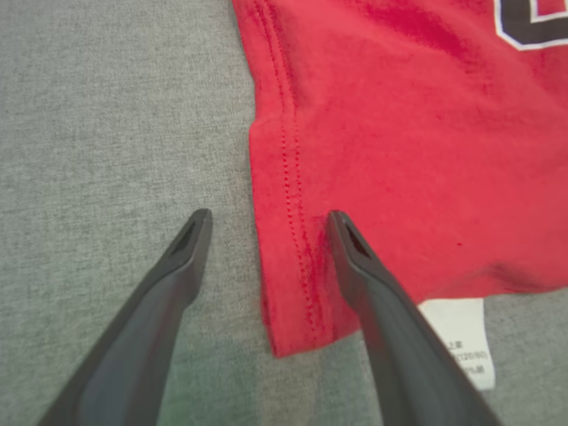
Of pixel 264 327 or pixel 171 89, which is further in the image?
pixel 171 89

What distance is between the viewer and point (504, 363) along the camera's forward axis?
0.11m

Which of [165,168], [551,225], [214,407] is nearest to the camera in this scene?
[214,407]

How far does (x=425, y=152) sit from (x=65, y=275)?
15.1cm

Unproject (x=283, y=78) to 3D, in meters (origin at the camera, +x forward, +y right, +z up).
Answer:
(0.130, 0.000, 0.061)

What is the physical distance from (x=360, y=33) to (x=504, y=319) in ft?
0.46

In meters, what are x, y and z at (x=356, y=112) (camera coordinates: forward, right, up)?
(0.131, 0.032, 0.045)

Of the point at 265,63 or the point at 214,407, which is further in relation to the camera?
the point at 265,63

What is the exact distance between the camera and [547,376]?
0.12 metres

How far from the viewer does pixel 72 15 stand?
13.3cm

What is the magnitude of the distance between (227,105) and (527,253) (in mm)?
139

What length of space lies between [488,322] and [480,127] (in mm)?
88

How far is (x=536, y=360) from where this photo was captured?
0.382ft

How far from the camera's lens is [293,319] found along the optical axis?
0.328 feet

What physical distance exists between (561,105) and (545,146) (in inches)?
1.10

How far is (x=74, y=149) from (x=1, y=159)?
2.8 centimetres

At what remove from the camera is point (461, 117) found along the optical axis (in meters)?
0.14

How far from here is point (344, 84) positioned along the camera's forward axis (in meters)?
0.13

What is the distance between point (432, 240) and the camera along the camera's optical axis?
0.12 meters

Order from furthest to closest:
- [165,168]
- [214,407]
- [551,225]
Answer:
1. [551,225]
2. [165,168]
3. [214,407]

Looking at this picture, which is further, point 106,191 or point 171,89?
point 171,89

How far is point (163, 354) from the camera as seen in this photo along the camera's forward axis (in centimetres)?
6.8

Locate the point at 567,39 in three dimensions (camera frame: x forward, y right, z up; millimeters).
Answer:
(147, 144, 88)
